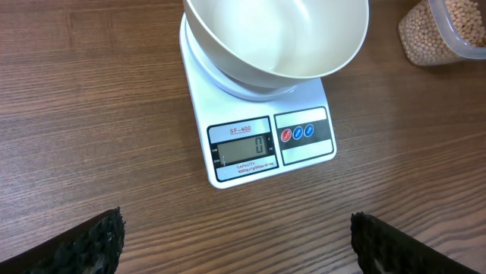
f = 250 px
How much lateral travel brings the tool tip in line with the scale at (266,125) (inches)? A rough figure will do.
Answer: Just about 1 in right.
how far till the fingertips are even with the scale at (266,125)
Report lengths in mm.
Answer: Roughly 166 mm.
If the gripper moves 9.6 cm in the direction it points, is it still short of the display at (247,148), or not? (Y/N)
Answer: Y.
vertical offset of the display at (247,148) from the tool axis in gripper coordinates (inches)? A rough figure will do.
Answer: It's 2 in down in the gripper's frame.
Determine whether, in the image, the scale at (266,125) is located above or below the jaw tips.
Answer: In the image, the scale at (266,125) is above the jaw tips.
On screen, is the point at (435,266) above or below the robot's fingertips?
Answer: The point at (435,266) appears below the robot's fingertips in the photo.
